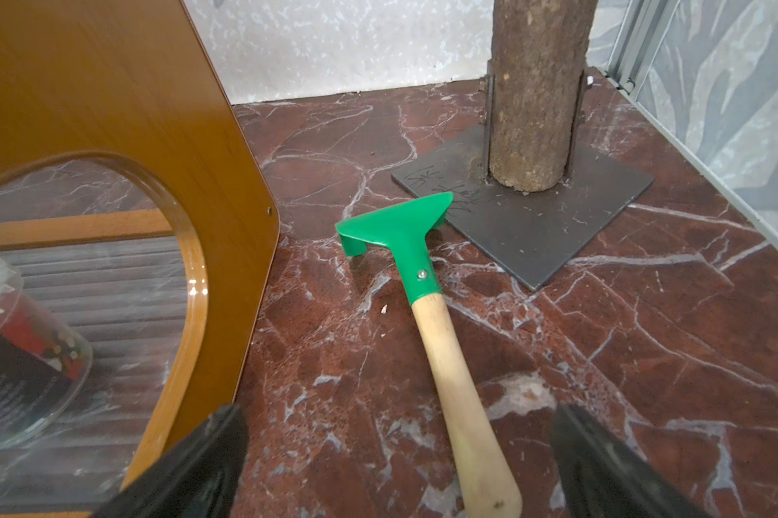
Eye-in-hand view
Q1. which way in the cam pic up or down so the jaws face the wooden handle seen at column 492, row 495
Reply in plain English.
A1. In the picture, down.

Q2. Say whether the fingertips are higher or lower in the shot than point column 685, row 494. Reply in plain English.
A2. In the shot, the fingertips appear higher than point column 685, row 494.

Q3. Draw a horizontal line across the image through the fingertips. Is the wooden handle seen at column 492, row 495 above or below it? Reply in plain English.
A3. The wooden handle seen at column 492, row 495 appears below the fingertips in the image.

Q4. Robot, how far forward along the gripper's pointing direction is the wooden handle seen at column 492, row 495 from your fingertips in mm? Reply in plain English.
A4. Approximately 6 mm.

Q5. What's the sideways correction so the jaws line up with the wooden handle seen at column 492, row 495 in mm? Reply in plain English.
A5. Just about 35 mm to the right.

